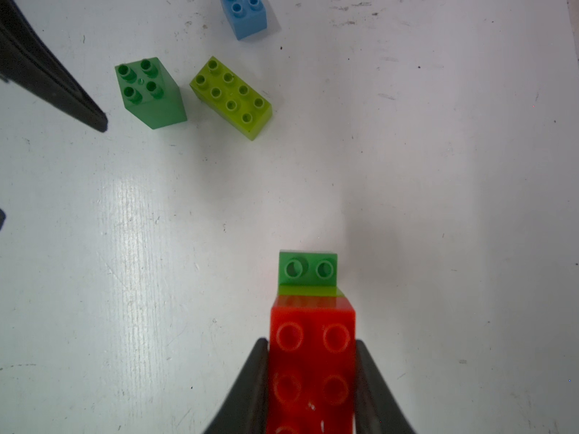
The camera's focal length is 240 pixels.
[request] The top red brick @ (312,368) — depth?
A. 53 mm B. 86 mm
[reply] B.
[request] I want to know how far the small blue brick @ (247,17) is from the point at (452,214).
A. 385 mm B. 257 mm
[reply] B.
[request] How far would I have to move to get from the point at (18,411) to the top red brick @ (312,368) in a straight line?
A. 275 mm B. 148 mm
[reply] A.
[request] Checking: how far is the point at (281,173) from the point at (235,203)?
A. 16 mm B. 49 mm C. 28 mm
[reply] B.
[request] Estimate depth: the small blue brick @ (247,17).
A. 216 mm B. 423 mm C. 826 mm
[reply] A.
